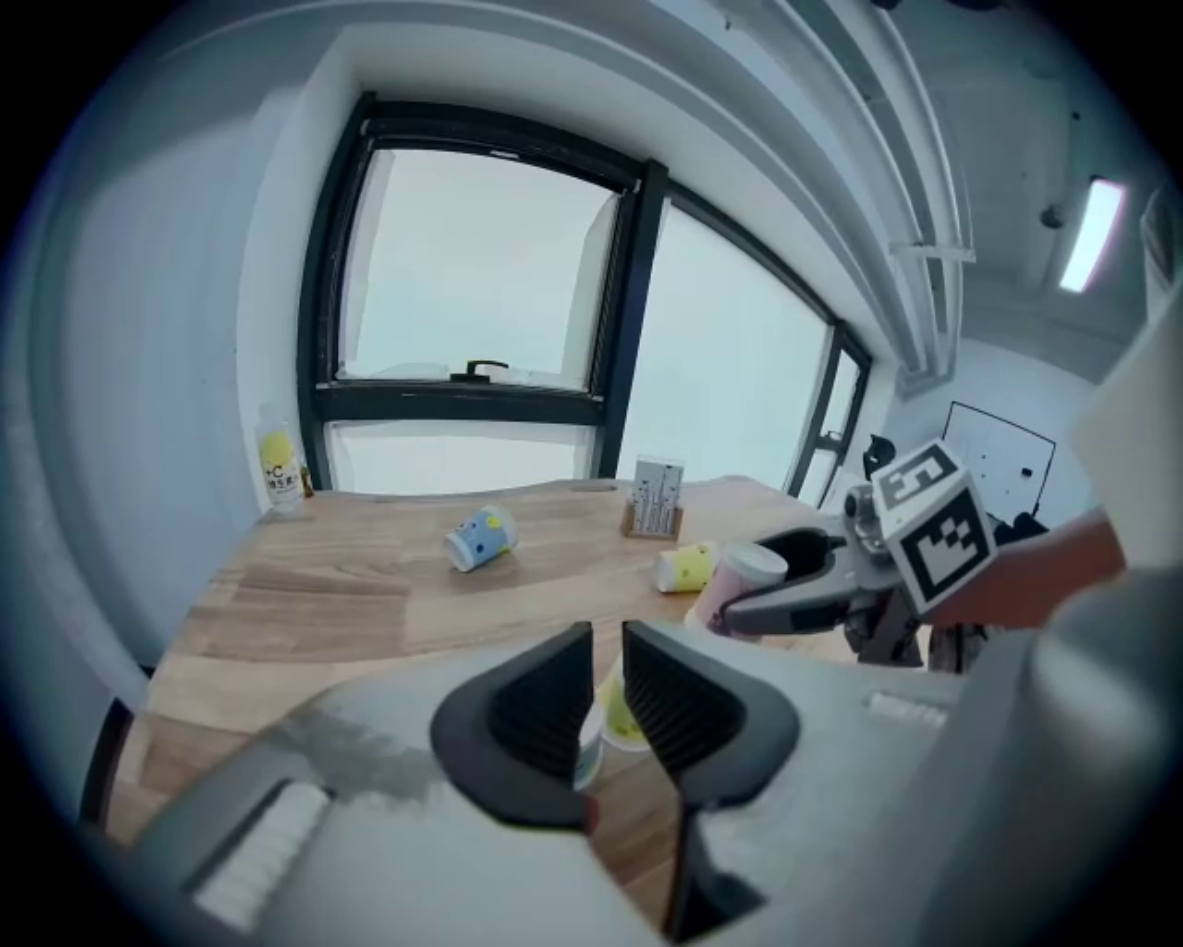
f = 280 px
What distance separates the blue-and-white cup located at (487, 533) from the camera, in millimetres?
346 millimetres

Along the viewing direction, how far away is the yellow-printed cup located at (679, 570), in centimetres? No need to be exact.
34 centimetres

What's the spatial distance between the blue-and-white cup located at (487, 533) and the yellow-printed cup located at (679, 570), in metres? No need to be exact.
0.25 metres

